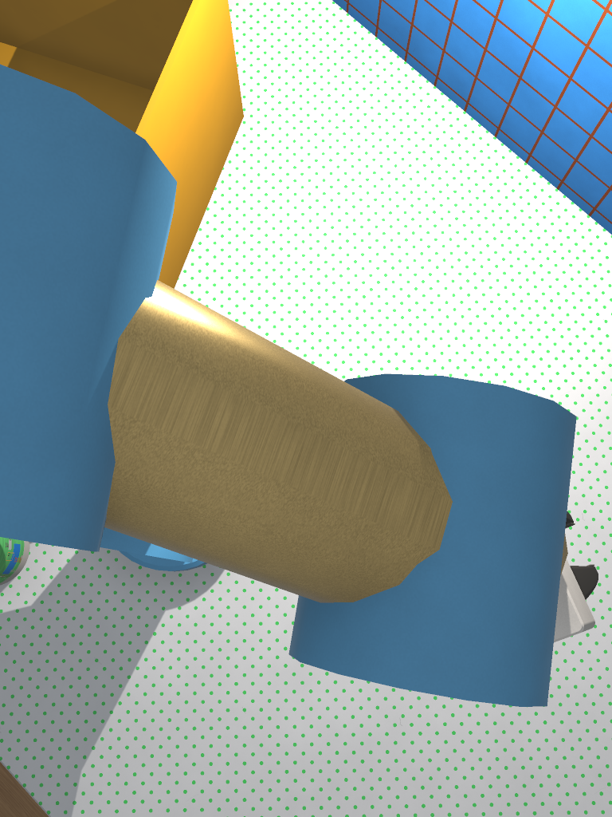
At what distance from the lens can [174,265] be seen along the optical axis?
2.482 ft

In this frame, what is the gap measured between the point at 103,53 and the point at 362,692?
2.135 ft

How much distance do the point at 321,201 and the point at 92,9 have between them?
26.9 centimetres

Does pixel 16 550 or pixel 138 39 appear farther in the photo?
pixel 138 39

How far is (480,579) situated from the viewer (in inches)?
10.95

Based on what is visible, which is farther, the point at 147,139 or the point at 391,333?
the point at 391,333

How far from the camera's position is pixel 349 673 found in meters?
0.280

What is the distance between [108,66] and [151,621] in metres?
0.544

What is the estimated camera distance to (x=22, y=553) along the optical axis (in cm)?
71.1

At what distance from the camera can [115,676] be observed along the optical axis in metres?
0.706

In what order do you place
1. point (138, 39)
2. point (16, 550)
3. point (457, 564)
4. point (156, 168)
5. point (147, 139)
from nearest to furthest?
point (156, 168) → point (457, 564) → point (147, 139) → point (16, 550) → point (138, 39)

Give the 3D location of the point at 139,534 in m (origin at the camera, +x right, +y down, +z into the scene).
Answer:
(-0.053, 0.040, 0.254)

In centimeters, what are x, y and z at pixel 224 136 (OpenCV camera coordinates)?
(-7.9, -26.2, 77.4)

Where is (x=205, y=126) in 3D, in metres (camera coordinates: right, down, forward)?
(-0.089, -0.248, 0.706)

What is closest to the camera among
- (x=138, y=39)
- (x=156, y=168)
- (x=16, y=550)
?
(x=156, y=168)

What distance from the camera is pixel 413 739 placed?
2.278 ft

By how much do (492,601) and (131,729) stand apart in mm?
515

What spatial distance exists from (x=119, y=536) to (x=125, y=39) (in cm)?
49.6

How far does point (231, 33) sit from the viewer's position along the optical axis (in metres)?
0.692

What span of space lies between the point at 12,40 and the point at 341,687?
2.339 feet

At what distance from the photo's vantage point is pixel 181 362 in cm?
22.7

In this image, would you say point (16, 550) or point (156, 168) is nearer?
point (156, 168)

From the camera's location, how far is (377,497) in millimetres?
265
